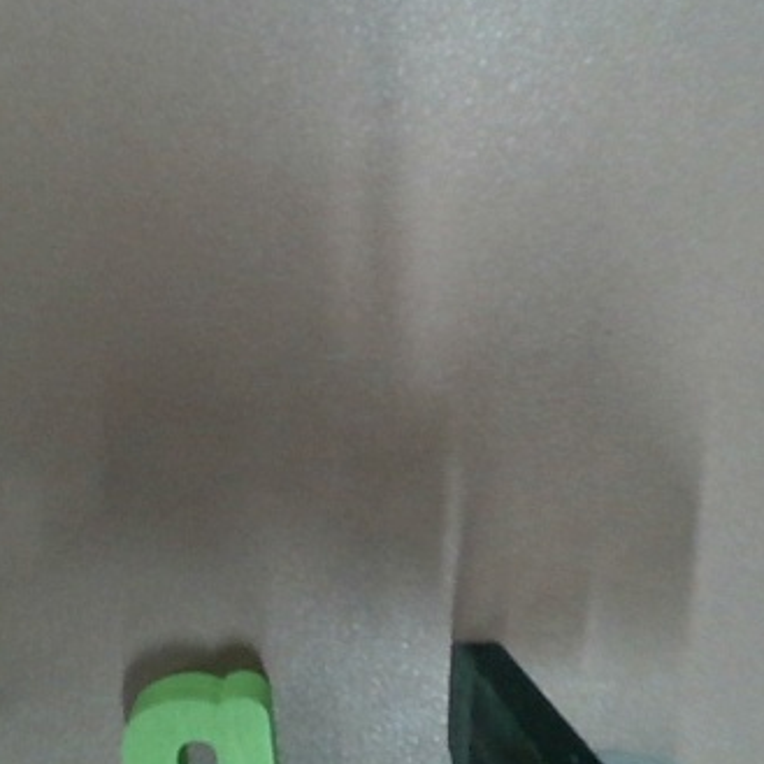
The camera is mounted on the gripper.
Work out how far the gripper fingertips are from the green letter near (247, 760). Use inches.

1.2

